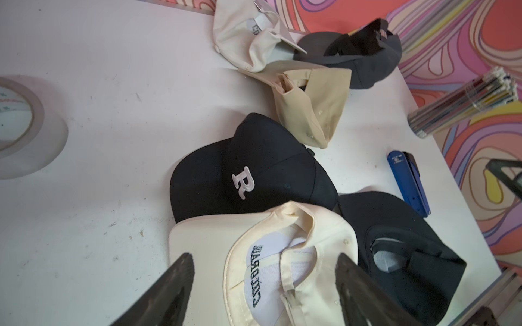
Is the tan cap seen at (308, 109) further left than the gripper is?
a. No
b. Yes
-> a.
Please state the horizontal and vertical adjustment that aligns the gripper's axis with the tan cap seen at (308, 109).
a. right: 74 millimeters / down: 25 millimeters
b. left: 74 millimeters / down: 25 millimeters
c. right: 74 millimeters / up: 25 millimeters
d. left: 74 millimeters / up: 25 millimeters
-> c.
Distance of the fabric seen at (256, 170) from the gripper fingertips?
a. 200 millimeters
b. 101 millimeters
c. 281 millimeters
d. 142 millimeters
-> d.
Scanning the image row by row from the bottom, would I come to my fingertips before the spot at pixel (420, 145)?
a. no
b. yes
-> b.
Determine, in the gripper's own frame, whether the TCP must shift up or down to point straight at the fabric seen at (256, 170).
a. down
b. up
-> a.
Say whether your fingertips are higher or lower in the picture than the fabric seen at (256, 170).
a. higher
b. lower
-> b.
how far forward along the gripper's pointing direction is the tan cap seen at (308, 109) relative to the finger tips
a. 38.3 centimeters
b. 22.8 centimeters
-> b.
